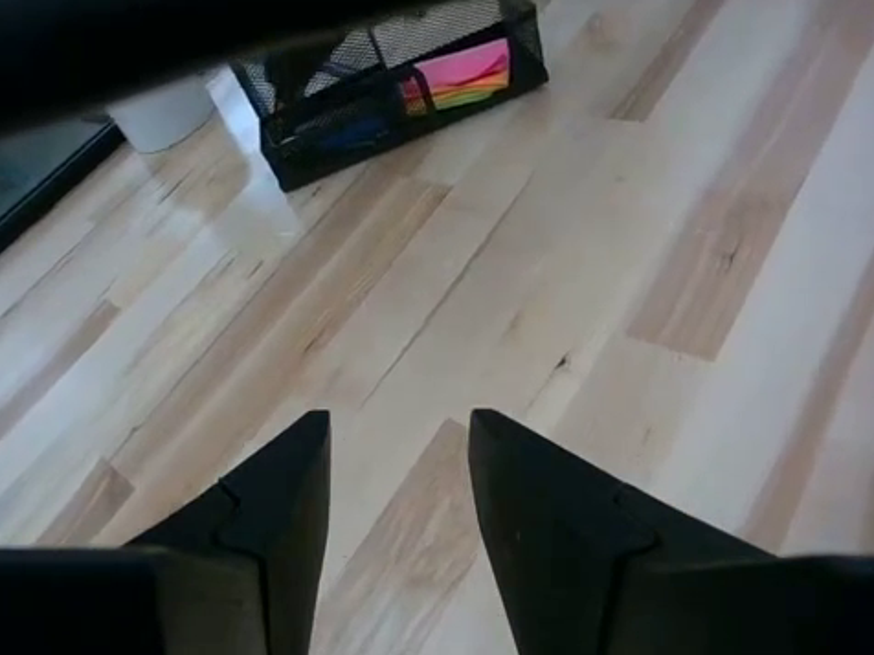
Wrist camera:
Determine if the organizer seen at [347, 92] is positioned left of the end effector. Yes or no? Yes
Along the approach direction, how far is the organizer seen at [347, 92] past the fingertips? 36.6 cm
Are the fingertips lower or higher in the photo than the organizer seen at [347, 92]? Lower
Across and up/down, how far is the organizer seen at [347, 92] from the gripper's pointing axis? 1.3 cm to the left, then 7.5 cm up
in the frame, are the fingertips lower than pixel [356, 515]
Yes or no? No
